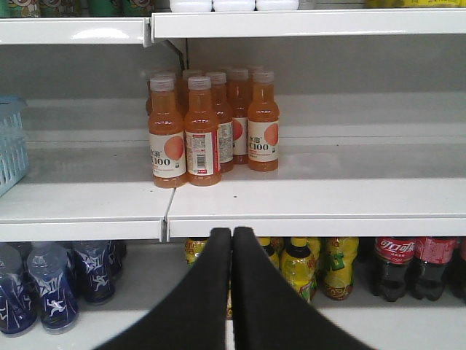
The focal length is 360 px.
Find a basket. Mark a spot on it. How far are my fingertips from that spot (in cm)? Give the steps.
Where the fingertips would meet: pixel (231, 254), depth ~ 12.0 cm
Basket: pixel (13, 154), depth ~ 66.9 cm
Ahead = object depth - fingertip depth = 66.9 - 12.0 = 54.9 cm
Right of the fingertips ~ -40.0 cm
Down from the fingertips ~ -4.7 cm
Distance = sqrt(ahead**2 + right**2 + down**2) = sqrt(54.9**2 + (-40.0)**2 + (-4.7)**2) = 68.1 cm
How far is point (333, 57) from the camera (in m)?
0.818
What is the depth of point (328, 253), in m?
0.770
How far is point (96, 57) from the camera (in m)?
0.816
